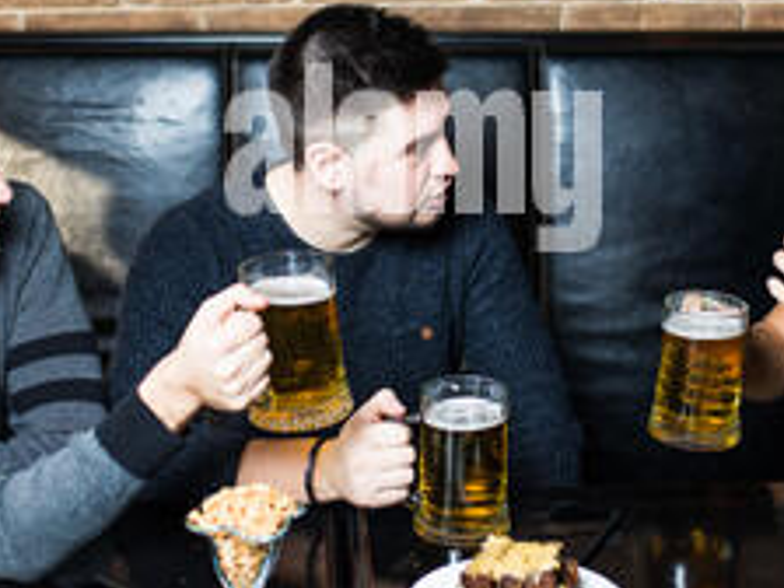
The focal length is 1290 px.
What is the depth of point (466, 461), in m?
1.33
